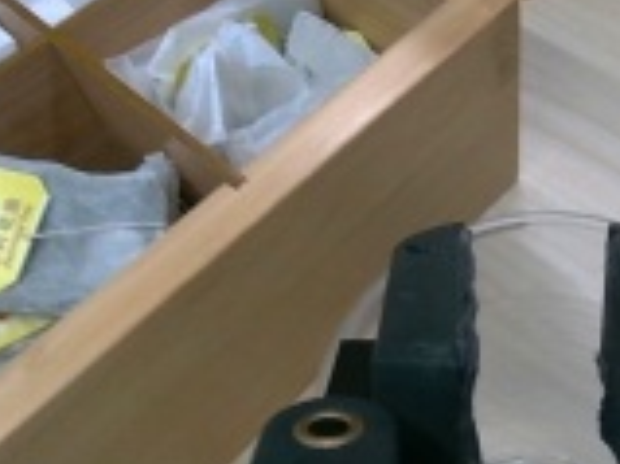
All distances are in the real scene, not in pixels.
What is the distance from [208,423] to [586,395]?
96 millimetres

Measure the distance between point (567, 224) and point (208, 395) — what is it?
11.5 centimetres

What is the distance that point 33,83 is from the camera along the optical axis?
22.0cm

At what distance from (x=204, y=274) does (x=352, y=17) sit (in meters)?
0.101

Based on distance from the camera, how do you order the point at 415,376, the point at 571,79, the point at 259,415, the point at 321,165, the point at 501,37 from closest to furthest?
the point at 415,376
the point at 321,165
the point at 501,37
the point at 259,415
the point at 571,79

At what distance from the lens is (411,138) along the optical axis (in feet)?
0.652

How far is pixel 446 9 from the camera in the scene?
198mm

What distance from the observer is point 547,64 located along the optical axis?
0.282m

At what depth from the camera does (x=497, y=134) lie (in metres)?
0.229

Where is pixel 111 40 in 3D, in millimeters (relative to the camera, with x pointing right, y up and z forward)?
(-49, 48, 226)

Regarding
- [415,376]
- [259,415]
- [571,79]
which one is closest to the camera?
[415,376]

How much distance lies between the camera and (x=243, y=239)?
6.94 inches

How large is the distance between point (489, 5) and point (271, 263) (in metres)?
0.079

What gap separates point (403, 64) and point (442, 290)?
4.43 inches

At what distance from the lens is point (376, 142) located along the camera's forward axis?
19.1 cm

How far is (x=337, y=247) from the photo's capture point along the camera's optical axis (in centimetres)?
20.3

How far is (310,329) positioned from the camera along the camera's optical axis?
217mm

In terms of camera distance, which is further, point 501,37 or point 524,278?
point 524,278

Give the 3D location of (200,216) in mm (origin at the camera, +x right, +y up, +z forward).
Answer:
(-21, 3, 177)

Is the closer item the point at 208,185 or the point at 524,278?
the point at 208,185

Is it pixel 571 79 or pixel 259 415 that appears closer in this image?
pixel 259 415

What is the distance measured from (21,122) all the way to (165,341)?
0.079m

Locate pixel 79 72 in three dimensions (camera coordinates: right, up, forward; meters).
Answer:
(-0.054, 0.038, 0.216)
